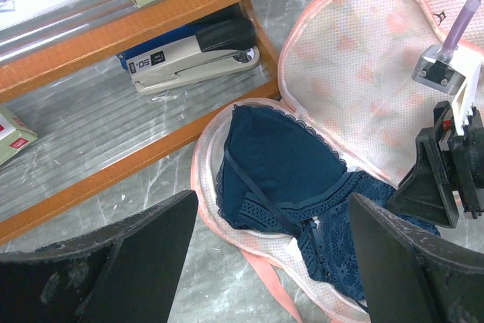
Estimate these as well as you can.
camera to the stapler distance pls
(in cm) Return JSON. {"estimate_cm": 31.3}
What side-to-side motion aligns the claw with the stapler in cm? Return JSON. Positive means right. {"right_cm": -9.2}
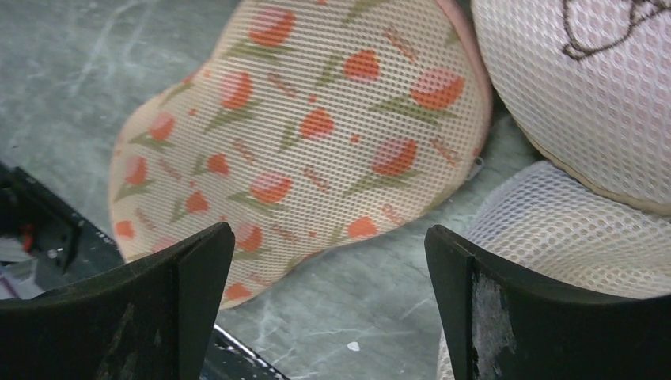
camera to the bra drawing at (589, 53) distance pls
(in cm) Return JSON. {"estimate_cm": 12.9}
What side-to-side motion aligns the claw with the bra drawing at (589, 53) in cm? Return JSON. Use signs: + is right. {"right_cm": 10.0}
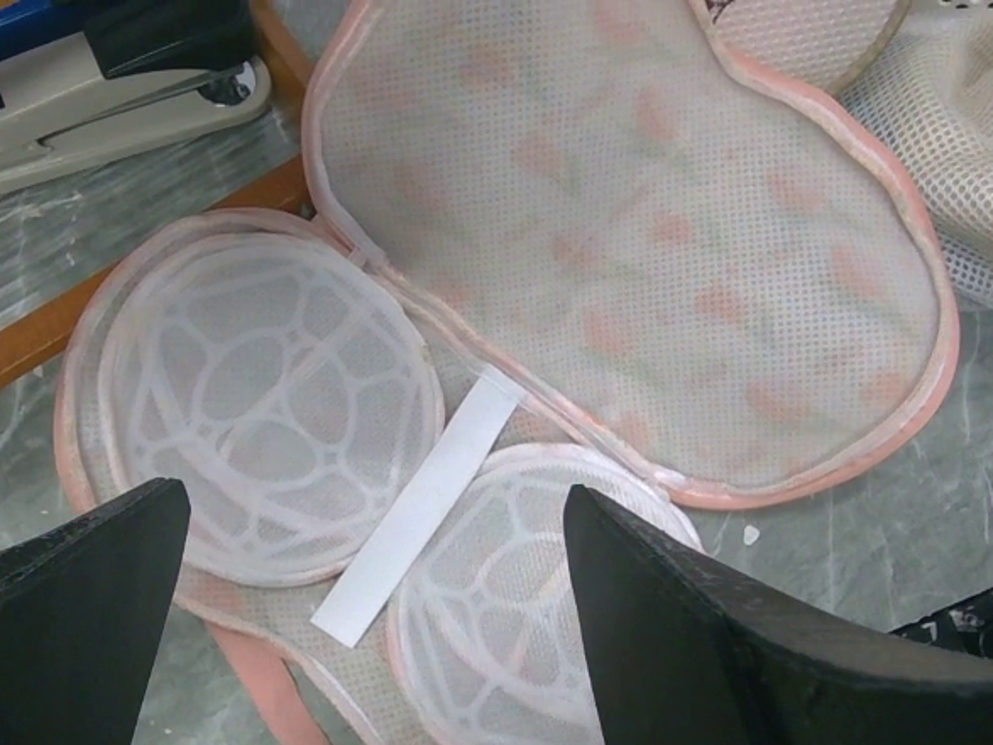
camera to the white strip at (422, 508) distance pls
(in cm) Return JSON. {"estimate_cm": 32.6}
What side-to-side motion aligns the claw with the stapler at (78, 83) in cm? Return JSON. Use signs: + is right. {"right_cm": -12.3}
